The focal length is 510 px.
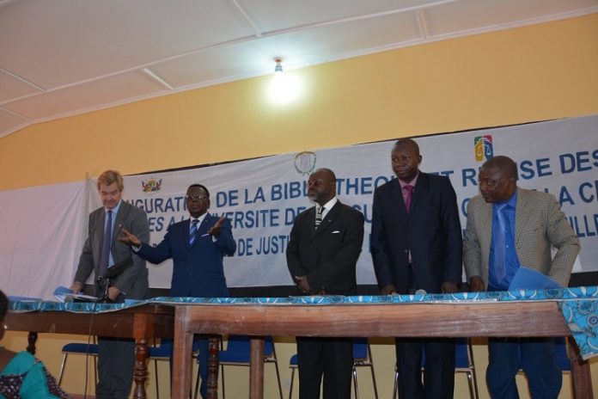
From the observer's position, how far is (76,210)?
559 cm

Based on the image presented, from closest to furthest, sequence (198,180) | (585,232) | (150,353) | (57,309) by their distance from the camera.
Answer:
(57,309)
(585,232)
(150,353)
(198,180)

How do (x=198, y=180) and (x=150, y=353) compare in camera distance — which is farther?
(x=198, y=180)

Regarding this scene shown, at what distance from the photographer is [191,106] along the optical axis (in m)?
5.50

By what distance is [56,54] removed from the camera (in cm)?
481

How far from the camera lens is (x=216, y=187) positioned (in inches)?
198

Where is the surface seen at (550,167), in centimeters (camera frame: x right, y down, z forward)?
(187, -24, 383)

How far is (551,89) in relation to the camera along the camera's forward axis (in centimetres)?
409

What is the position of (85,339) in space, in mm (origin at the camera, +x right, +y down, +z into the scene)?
(-2226, 1456, 5359)

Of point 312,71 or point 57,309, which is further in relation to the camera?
point 312,71

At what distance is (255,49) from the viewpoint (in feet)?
15.5

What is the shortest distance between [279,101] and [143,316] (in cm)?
307

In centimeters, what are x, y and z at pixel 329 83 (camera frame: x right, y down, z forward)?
(29, -110, 490)

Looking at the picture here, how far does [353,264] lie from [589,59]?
2.54 m

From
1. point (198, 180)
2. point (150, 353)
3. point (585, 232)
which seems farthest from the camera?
point (198, 180)

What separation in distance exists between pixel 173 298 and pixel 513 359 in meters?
1.78

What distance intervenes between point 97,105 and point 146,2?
2279 millimetres

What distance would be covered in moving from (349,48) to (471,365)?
2.90m

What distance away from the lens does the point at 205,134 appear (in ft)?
17.6

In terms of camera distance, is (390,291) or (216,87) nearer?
(390,291)

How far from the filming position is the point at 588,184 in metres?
3.71

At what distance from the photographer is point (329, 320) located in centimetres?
197

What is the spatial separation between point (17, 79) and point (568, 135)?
5169 millimetres
